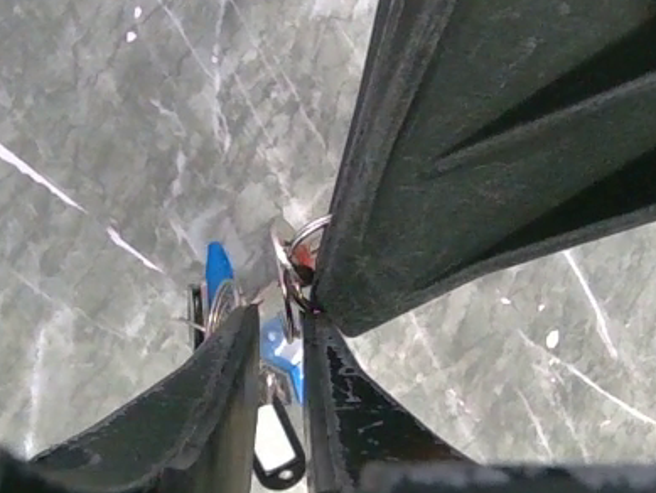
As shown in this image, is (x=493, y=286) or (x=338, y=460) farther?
(x=493, y=286)

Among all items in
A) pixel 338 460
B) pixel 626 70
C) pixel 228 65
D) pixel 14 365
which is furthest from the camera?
pixel 228 65

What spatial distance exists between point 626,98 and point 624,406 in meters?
0.259

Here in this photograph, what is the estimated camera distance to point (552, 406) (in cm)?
33.3

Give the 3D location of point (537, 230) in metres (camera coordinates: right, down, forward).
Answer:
(0.036, -0.003, 0.127)

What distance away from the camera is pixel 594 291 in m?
0.338

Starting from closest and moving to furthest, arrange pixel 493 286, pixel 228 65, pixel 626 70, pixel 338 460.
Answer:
pixel 338 460
pixel 626 70
pixel 228 65
pixel 493 286

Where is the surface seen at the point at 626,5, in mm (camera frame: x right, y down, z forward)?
(45, -36, 110)

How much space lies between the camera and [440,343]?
0.323m

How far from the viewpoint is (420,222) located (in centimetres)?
12.7

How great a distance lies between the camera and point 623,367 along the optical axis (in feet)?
1.115

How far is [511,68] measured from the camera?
0.114 metres

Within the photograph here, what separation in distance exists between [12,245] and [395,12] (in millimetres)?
226

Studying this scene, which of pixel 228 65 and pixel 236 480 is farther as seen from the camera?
pixel 228 65

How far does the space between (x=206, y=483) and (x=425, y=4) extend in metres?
0.069

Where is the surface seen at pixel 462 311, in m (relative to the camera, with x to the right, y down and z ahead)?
(0.060, 0.029, 0.326)

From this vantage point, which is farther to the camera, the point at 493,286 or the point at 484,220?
the point at 493,286

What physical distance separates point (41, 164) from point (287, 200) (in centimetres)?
10.2

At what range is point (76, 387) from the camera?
29.2 cm

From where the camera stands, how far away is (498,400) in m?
0.328

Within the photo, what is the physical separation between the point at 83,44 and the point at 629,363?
0.281 metres

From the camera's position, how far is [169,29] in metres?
0.304
